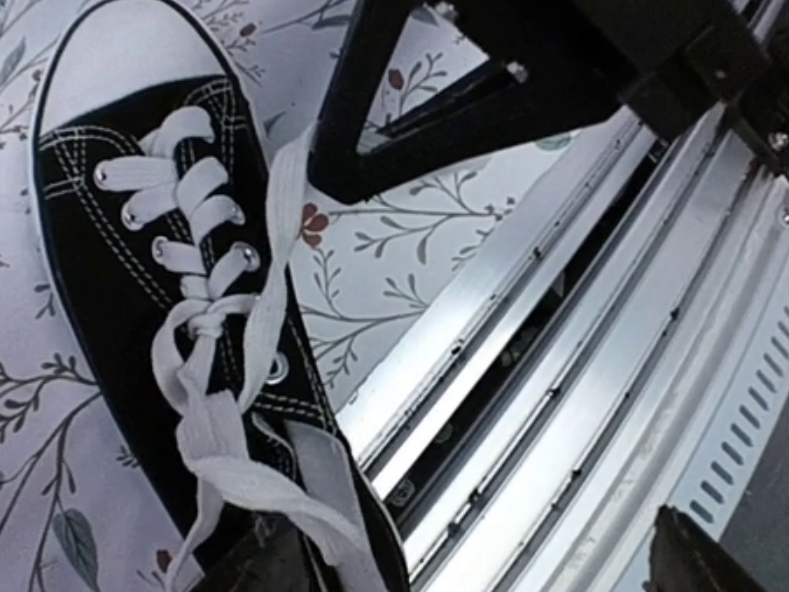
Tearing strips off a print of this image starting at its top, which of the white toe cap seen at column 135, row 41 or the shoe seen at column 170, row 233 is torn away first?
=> The white toe cap
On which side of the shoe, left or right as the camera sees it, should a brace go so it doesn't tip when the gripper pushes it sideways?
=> Left
